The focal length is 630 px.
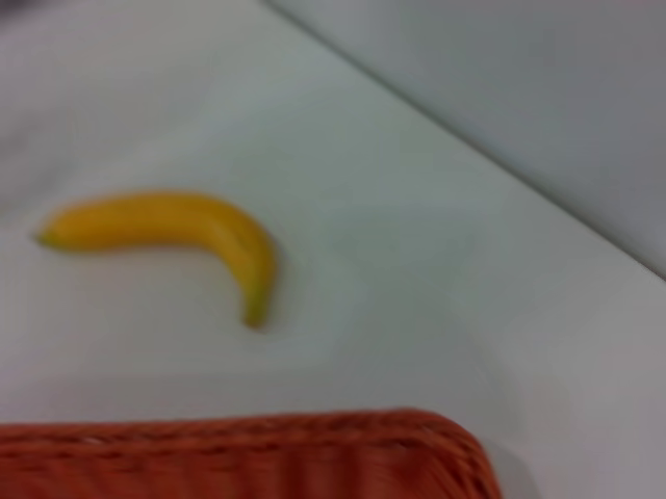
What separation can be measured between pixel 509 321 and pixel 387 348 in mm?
82

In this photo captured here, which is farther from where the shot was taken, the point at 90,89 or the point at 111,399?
the point at 90,89

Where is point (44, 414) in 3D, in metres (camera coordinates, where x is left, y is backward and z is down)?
(0.186, -0.400, 0.103)

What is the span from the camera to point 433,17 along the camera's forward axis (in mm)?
445

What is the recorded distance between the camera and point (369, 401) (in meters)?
0.385

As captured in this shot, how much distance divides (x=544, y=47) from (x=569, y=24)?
2.5 centimetres

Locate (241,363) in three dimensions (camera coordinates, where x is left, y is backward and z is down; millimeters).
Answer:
(63, -408, 73)

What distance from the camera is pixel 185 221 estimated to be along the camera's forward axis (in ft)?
1.495

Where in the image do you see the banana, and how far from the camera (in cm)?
(178, 234), 45.8 cm

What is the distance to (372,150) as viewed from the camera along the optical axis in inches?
20.09

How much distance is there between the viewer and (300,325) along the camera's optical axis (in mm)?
419

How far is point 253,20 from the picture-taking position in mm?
624

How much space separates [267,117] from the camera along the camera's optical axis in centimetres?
53.8

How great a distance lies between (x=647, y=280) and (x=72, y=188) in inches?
17.00

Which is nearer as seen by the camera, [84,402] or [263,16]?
[84,402]

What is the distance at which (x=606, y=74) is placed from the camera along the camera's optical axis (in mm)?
374

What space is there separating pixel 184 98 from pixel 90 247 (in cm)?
16.8
